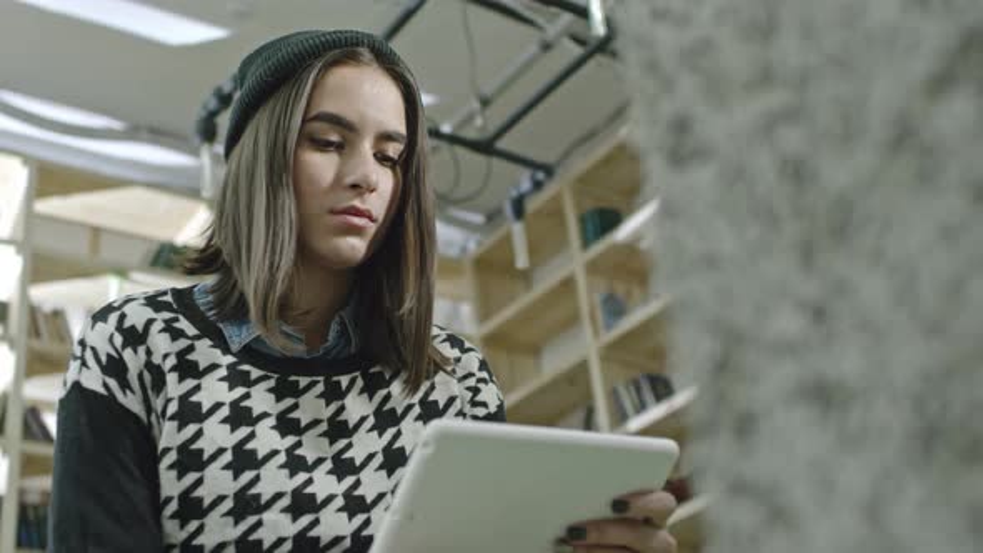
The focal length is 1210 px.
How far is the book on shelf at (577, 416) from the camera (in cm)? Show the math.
Opposite edges: (555, 424), (594, 423)
Actual size ≈ 16.1 cm
Size in pixels = √((594 − 555)² + (424 − 423)²) = 39 px
Depth = focal length × actual size ÷ size in pixels = 1210 × 16.1 ÷ 39 = 499.5 cm
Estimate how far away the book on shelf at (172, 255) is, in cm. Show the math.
Opposite edges: (152, 253), (186, 261)
Actual size ≈ 13.5 cm
Size in pixels = √((186 − 152)² + (261 − 253)²) = 35 px
Depth = focal length × actual size ÷ size in pixels = 1210 × 13.5 ÷ 35 = 466.7 cm
